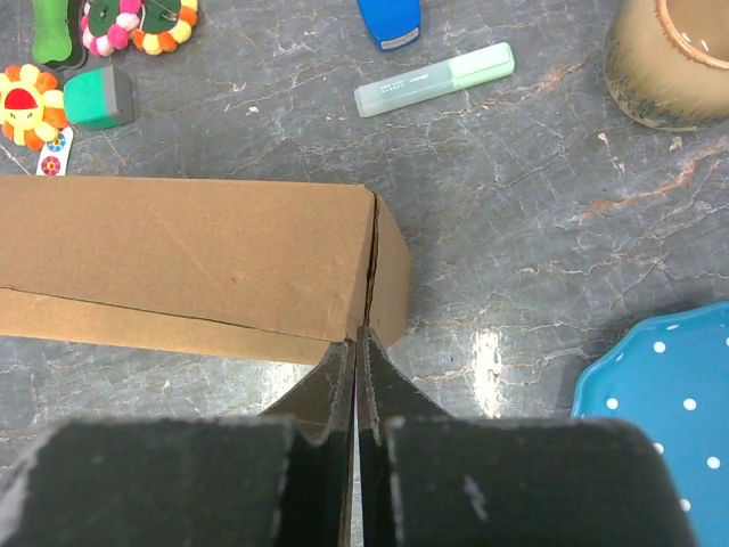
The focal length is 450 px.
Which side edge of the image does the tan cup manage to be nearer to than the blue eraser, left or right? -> right
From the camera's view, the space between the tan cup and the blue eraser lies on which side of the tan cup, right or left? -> left
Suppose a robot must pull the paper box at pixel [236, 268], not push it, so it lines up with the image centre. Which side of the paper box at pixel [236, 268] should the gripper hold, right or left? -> right
